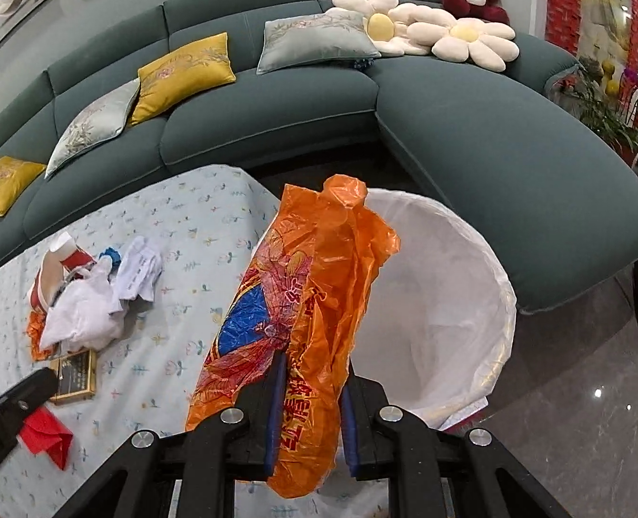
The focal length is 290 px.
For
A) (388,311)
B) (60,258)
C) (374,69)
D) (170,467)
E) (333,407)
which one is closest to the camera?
(170,467)

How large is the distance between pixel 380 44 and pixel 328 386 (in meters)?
1.338

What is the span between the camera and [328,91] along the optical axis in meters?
0.798

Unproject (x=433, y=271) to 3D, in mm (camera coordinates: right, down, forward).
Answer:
(146, 14, 356)

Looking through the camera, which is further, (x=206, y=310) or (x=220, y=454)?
(x=206, y=310)

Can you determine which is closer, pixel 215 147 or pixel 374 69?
pixel 215 147

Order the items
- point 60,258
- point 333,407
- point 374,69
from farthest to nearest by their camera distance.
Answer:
1. point 374,69
2. point 60,258
3. point 333,407

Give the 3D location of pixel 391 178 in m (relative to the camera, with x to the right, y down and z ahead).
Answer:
(0.275, -0.313, 1.080)

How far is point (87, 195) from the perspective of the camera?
0.749 meters

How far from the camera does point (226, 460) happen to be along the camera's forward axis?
0.194 ft

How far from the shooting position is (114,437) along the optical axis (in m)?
0.198

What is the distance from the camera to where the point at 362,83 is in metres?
0.810

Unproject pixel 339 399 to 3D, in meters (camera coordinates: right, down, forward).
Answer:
(0.007, 0.046, 0.090)

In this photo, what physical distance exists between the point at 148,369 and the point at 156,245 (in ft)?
0.586

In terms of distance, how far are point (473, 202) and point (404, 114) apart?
340 mm

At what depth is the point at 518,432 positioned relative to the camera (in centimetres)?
49.8

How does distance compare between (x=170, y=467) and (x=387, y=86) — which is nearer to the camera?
(x=170, y=467)

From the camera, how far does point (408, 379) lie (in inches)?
14.21

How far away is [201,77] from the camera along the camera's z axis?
2.725ft

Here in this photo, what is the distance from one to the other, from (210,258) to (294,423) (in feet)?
0.893

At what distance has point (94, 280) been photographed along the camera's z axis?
27.3 cm

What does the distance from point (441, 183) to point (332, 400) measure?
1.903 feet

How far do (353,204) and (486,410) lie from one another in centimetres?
69.6
